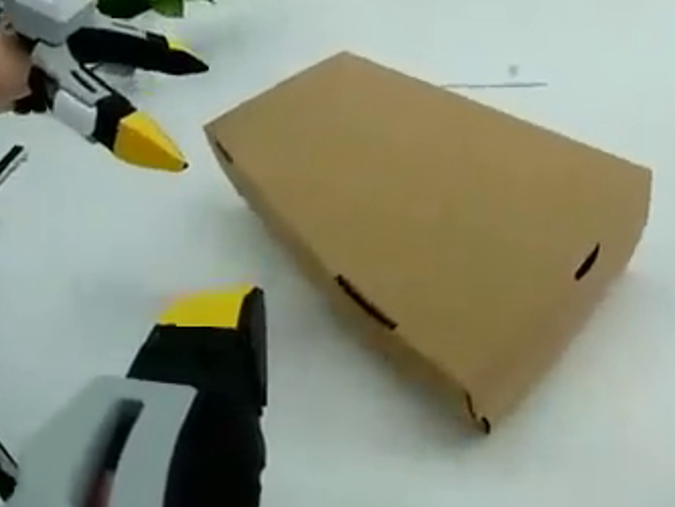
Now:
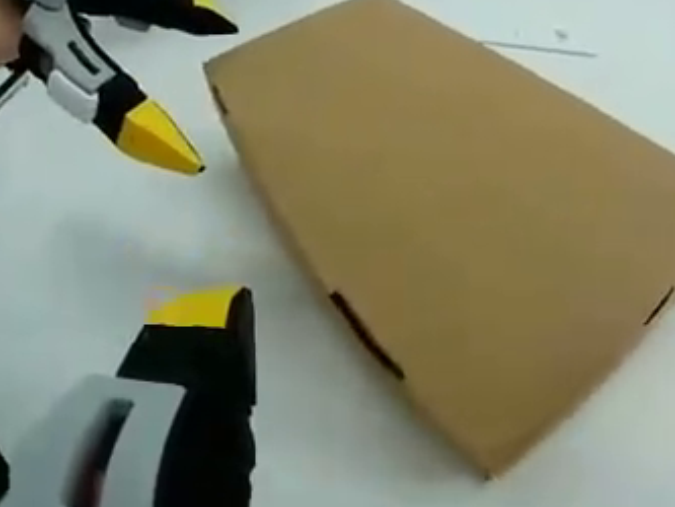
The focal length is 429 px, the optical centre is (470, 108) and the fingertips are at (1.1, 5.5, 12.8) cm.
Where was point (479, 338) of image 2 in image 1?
[451, 295]
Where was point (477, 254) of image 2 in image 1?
[444, 238]
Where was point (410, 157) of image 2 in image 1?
[386, 177]
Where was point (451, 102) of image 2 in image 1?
[414, 133]
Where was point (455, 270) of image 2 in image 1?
[428, 250]
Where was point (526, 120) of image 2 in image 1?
[475, 139]
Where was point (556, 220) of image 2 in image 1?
[504, 208]
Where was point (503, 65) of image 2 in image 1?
[458, 101]
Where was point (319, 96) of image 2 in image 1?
[308, 141]
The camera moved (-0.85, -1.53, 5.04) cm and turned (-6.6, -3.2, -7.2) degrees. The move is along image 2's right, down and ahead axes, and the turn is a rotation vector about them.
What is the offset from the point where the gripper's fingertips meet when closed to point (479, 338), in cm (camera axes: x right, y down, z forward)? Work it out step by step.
Match in image 1: (451, 295)
Lens distortion: too large to triangulate
Depth ≈ 12.0 cm
Right of the camera ≈ 0.3 cm
Down from the camera ≈ 7.2 cm
From the fingertips = (right, down, depth) - fingertips = (0.3, 7.2, 12.0) - (1.1, 5.5, 12.8) = (-0.8, 1.7, -0.8) cm
Between the fingers? maybe
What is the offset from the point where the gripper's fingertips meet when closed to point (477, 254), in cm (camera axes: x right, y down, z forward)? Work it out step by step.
Match in image 1: (444, 238)
Lens distortion: small
With the camera's turn undone = (444, 238) rotated by (6.6, 3.2, 7.2) degrees = (456, 183)
Parallax in y = 183 - 254 = -71 px
Pixels from centre = 183 - 108 = 75 px
Depth = (focal length * move down - pixels from centre * move ahead) / parallax = (429 * (-1.53) - 75 * 5.04) / (-71) = (-656.37 - 378) / (-71) = -1034.37 / (-71) = 14.6 cm
Right of the camera ≈ 0.2 cm
Down from the camera ≈ 5.2 cm
From the fingertips = (right, down, depth) - fingertips = (0.2, 5.2, 14.6) - (1.1, 5.5, 12.8) = (-0.9, -0.3, 1.8) cm
Between the fingers? no
